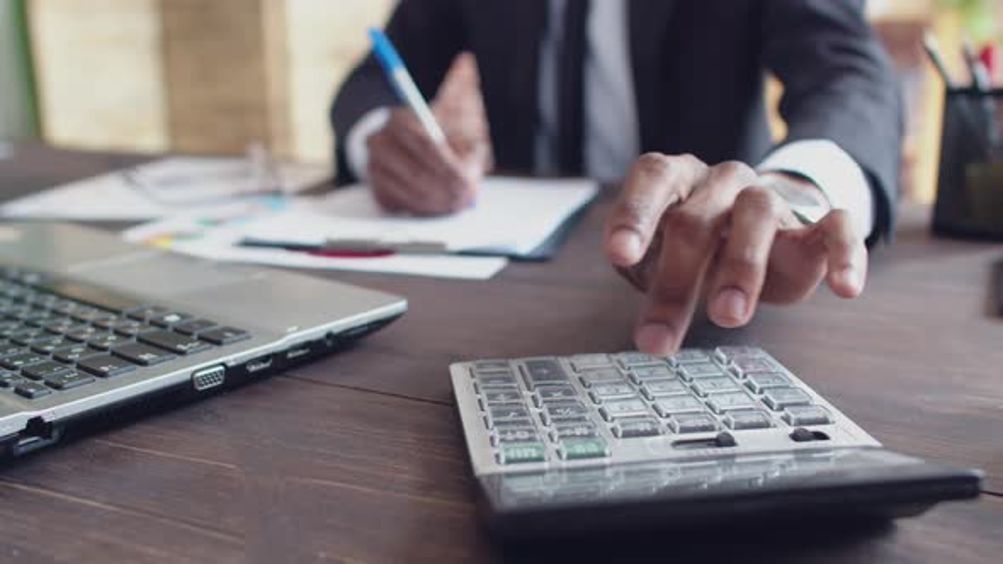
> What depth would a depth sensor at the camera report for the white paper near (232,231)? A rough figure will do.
78 centimetres
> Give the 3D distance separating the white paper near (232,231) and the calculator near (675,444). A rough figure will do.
40 centimetres
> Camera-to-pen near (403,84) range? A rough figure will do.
84 centimetres
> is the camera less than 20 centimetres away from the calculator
no
